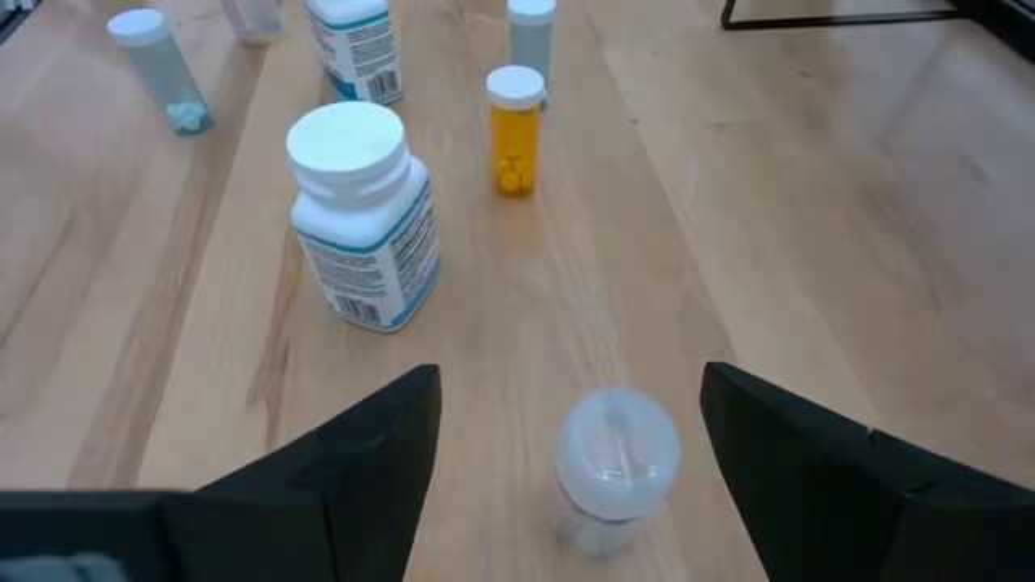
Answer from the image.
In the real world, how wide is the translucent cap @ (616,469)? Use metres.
0.032 m.
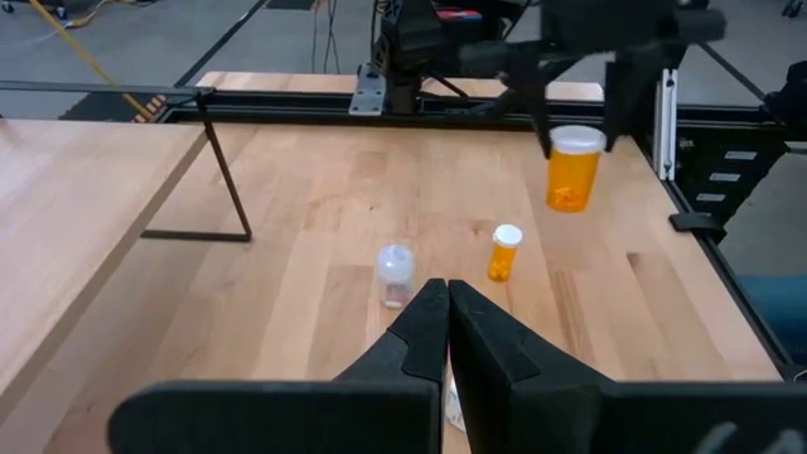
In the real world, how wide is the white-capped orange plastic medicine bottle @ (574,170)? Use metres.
0.039 m.
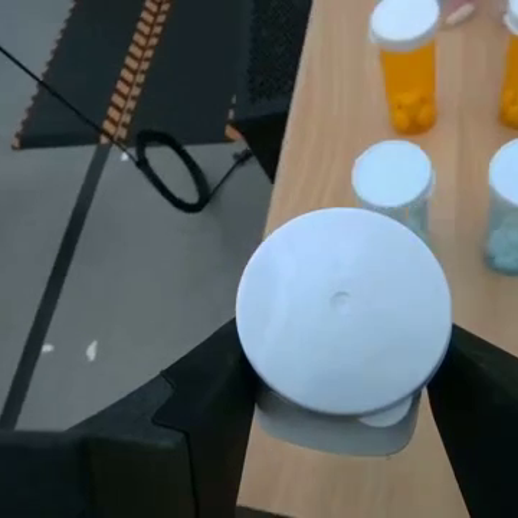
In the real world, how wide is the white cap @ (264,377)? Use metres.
0.038 m.
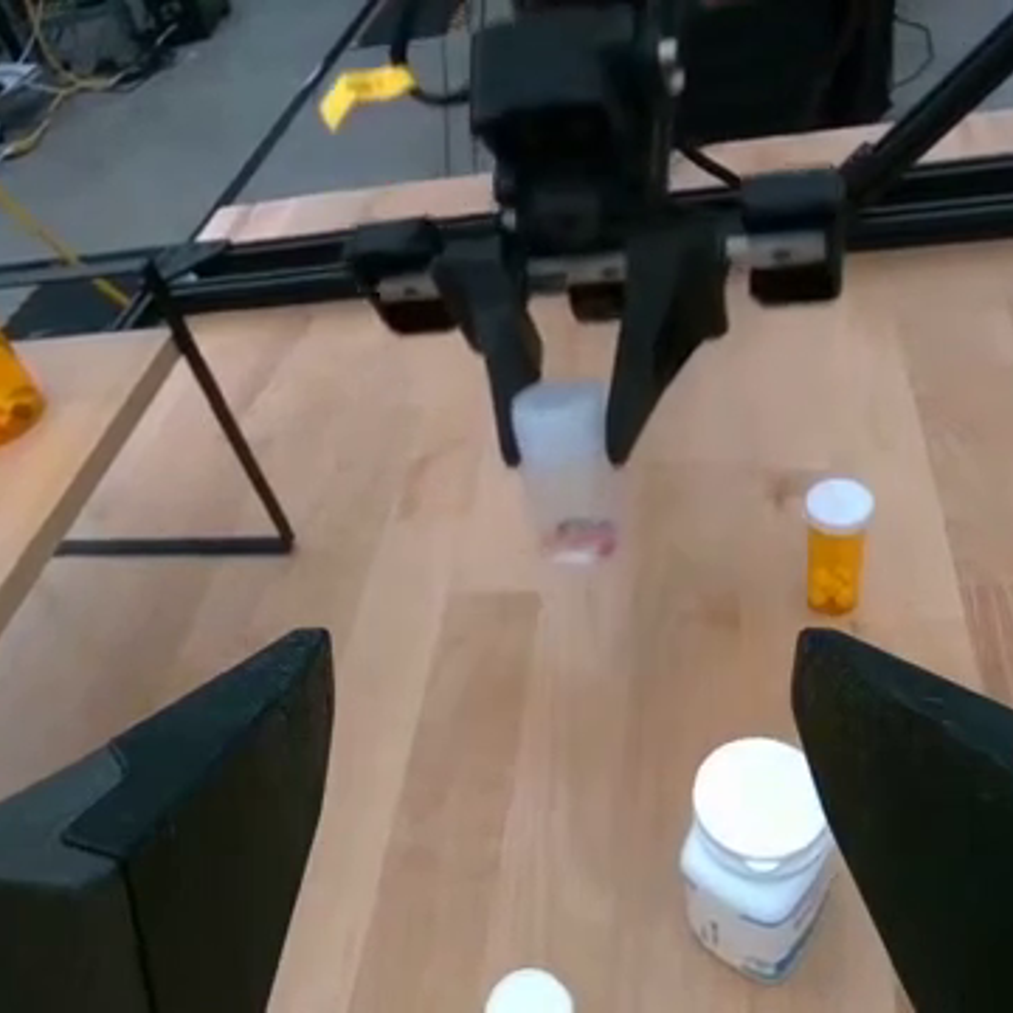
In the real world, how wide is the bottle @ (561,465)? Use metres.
0.031 m.
